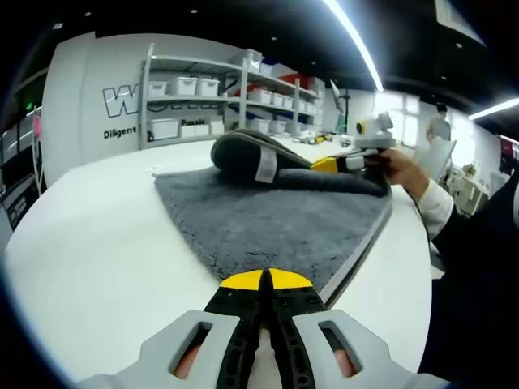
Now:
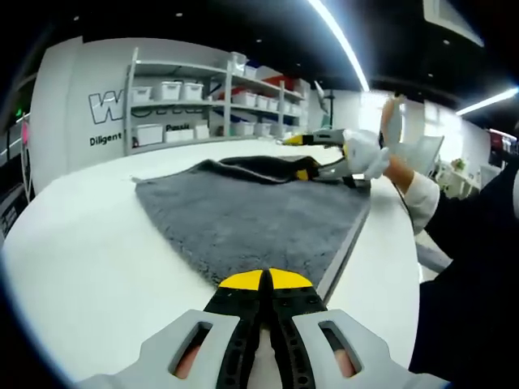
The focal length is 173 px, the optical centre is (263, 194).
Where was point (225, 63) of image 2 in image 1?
[241, 60]
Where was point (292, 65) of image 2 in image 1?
[307, 63]
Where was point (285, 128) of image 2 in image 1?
[300, 126]
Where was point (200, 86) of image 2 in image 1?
[216, 82]
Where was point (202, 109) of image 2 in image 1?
[217, 105]
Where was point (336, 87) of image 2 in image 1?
[350, 86]
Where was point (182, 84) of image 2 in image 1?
[197, 80]
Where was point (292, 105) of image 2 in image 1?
[307, 103]
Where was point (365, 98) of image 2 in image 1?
[379, 98]
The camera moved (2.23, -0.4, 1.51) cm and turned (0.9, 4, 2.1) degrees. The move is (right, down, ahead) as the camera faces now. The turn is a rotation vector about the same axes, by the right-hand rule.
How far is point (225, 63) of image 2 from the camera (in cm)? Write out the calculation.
In image 1: (241, 60)
Lens distortion: too large to triangulate
Estimated depth ~ 222.9 cm
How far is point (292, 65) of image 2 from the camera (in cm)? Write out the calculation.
In image 1: (307, 63)
Lens distortion: too large to triangulate
Estimated depth ~ 373.1 cm
